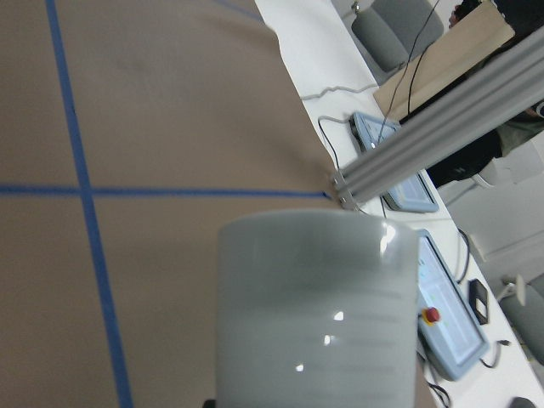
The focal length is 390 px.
> For this image, determine the depth of point (371, 276).
(a) 5.4 centimetres
(b) 11.8 centimetres
(c) 2.5 centimetres
(b)
> For this image, determine the depth of point (404, 99).
(a) 120.0 centimetres
(b) 64.3 centimetres
(a)
> For this image, determine the depth of point (242, 41).
(a) 35.2 centimetres
(b) 66.5 centimetres
(b)
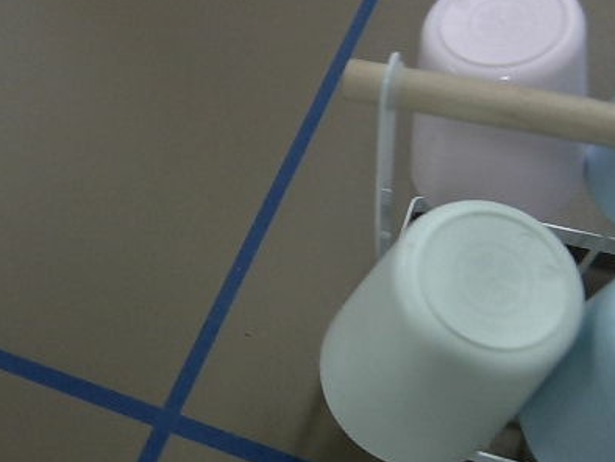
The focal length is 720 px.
> For this image, determine the depth of point (533, 153).
(a) 19.6 centimetres
(b) 28.0 centimetres
(b)
> For this image, determine the depth of point (122, 184).
(a) 44.3 centimetres
(b) 27.0 centimetres
(a)
> For this image, determine the depth of point (53, 77).
(a) 49.6 centimetres
(b) 25.1 centimetres
(a)
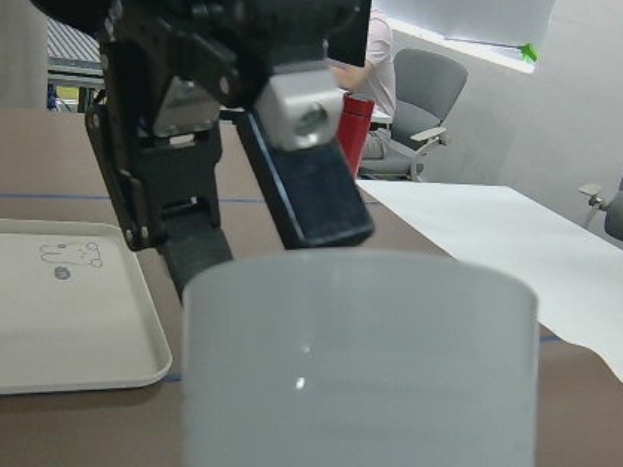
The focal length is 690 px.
> For this image, determine the depth of point (88, 319).
(a) 64.6 centimetres
(b) 114.6 centimetres
(a)
> For this image, determine the depth of point (613, 356).
(a) 210.2 centimetres
(b) 819.4 centimetres
(c) 106.5 centimetres
(d) 415.0 centimetres
(c)
> For this image, determine the depth of point (390, 460).
(a) 2.5 centimetres
(b) 5.3 centimetres
(c) 11.4 centimetres
(d) 24.6 centimetres
(c)
